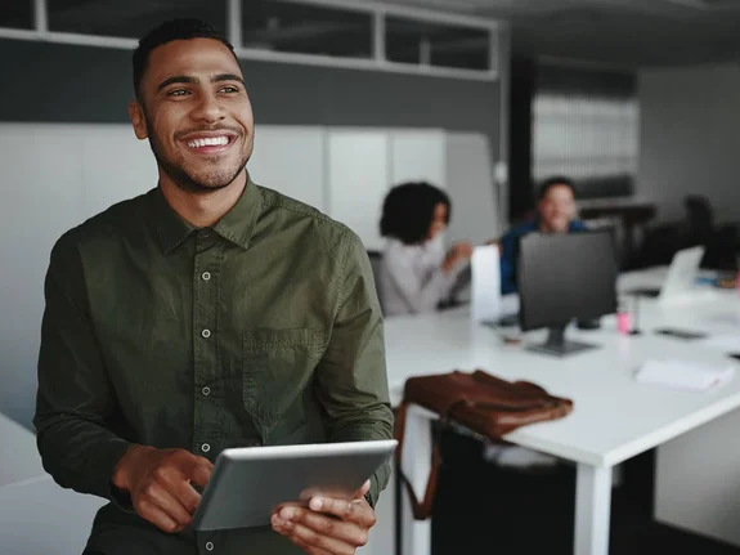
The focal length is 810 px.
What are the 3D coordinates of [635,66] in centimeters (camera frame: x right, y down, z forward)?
(392, -312, 1202)

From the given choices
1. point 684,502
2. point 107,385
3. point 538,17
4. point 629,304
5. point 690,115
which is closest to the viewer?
point 107,385

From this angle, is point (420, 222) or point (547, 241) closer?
point (547, 241)

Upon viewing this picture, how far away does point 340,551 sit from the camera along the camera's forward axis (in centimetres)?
136

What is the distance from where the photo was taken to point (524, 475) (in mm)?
3998

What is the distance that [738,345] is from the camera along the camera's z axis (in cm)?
329

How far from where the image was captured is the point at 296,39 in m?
6.27

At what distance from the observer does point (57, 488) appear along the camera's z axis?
7.20 ft

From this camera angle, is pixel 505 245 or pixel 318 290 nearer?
pixel 318 290

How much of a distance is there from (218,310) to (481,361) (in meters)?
1.68

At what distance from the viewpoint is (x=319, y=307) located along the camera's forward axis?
1596mm

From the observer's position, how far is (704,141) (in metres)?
12.2

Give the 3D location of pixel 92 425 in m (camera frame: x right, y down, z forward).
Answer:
(-0.53, 0.28, 1.54)

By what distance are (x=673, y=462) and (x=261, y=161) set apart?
135 inches

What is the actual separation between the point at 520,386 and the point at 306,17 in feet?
14.8

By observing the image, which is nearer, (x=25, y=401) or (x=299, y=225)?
(x=299, y=225)

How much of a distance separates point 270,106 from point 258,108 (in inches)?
4.1

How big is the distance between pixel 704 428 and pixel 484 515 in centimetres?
100

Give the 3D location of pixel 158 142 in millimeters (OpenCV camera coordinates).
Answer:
(-395, -253, 1515)

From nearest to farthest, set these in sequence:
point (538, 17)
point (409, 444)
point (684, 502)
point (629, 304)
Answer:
1. point (409, 444)
2. point (684, 502)
3. point (629, 304)
4. point (538, 17)

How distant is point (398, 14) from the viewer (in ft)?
22.8

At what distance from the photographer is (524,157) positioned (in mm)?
10178

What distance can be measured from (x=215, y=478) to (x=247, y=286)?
0.47 meters
